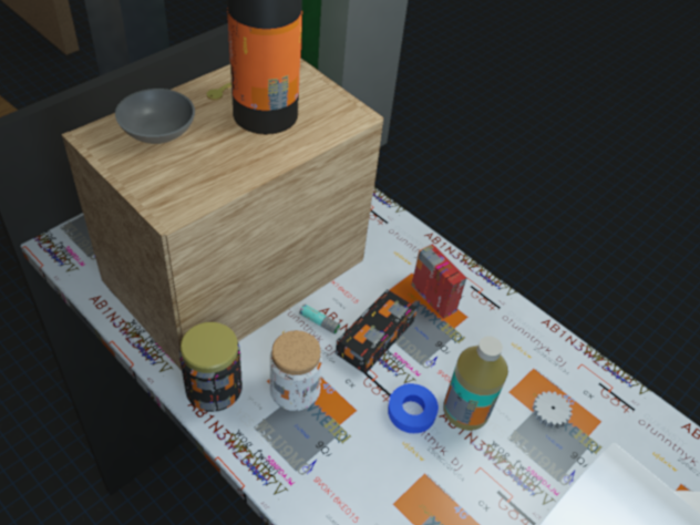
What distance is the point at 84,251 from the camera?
1192 mm

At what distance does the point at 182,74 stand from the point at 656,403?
2.967ft

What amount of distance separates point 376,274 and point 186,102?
1.385ft

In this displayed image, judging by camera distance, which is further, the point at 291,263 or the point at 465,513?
the point at 291,263

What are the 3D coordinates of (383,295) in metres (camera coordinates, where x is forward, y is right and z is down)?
(1.133, 0.052, 0.050)

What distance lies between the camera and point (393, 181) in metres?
2.761

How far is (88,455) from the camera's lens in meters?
1.957

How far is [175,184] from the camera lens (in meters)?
0.896

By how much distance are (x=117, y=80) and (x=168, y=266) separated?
16.07 inches

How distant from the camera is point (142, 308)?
105.4 cm

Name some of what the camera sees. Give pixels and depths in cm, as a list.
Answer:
- battery (319,319): 111.9 cm
- jar (210,367): 93.9 cm
- box (376,331): 108.6 cm

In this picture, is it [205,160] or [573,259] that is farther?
[573,259]

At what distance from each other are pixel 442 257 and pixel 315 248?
19.7 cm

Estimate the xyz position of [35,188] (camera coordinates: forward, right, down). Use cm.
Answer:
(114.7, -48.7, -11.4)

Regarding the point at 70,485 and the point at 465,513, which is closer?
the point at 465,513

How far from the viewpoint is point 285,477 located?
96.6 centimetres

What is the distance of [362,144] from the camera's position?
3.316ft

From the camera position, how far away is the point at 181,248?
0.872 metres
